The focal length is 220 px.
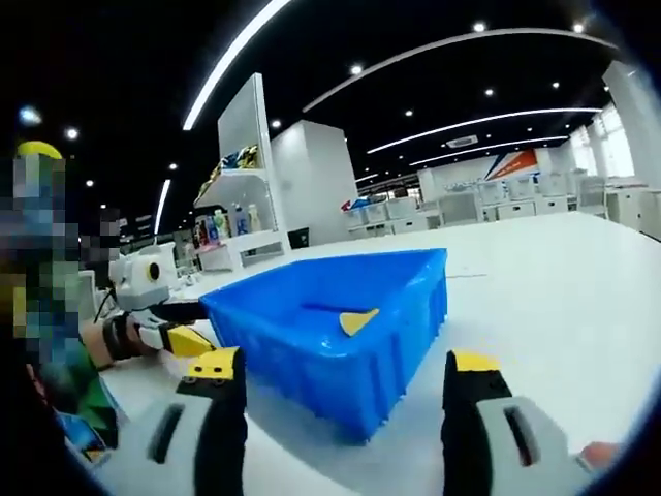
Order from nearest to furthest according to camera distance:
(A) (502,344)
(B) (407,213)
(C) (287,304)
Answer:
(A) (502,344) < (C) (287,304) < (B) (407,213)

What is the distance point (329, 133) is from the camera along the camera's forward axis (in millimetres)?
3383

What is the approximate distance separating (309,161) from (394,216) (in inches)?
56.95

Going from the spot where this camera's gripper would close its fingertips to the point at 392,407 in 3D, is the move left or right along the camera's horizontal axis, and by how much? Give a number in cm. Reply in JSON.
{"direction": "right", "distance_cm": 2.1}

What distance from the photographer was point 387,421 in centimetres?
10.1

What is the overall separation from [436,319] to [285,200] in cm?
337.3

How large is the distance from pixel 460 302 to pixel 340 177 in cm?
344.4

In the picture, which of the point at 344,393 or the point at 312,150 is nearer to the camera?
the point at 344,393

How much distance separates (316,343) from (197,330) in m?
0.336

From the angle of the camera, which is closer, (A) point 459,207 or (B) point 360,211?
(A) point 459,207

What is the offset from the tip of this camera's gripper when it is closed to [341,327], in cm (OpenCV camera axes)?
(-1.2, 3.3, 10.6)

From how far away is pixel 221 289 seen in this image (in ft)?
0.756

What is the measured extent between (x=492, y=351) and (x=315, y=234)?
9.617ft

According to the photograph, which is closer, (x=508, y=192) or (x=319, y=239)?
(x=508, y=192)

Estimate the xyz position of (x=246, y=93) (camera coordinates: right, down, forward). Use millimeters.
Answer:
(-706, -1140, 1186)

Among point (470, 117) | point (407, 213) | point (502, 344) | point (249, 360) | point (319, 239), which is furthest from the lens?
point (470, 117)

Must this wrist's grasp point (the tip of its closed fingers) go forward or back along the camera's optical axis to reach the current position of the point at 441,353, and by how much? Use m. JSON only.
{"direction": "forward", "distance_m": 0.024}

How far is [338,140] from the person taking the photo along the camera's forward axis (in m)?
3.538

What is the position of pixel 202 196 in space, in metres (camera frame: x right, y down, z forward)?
(-0.939, -0.347, 1.221)

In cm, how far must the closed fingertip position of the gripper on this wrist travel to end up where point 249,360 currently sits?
10.6

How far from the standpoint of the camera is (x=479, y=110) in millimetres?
3281

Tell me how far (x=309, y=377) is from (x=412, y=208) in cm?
265.5

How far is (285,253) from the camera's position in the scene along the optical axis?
4.087 feet

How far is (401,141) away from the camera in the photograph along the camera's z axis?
465.2cm

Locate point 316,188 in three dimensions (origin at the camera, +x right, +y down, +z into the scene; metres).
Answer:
(-0.363, -0.846, 2.993)

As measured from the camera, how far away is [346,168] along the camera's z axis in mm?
3607

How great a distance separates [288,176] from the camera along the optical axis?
3.181 metres
